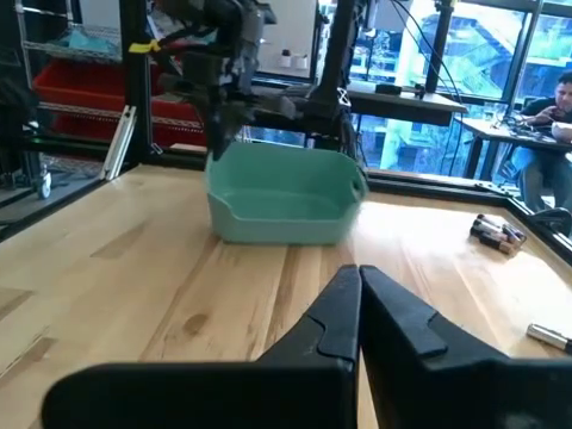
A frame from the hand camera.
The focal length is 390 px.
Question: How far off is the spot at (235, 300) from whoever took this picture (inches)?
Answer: approx. 15.3 inches

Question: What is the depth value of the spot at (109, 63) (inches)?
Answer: approx. 90.2 inches

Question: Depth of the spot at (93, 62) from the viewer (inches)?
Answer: approx. 92.0 inches

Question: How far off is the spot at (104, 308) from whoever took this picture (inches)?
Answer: approx. 14.5 inches

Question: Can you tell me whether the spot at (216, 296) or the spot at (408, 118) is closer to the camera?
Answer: the spot at (216, 296)

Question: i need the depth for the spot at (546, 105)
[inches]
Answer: approx. 100.3 inches

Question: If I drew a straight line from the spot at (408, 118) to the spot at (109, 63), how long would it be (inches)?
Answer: approx. 74.3 inches

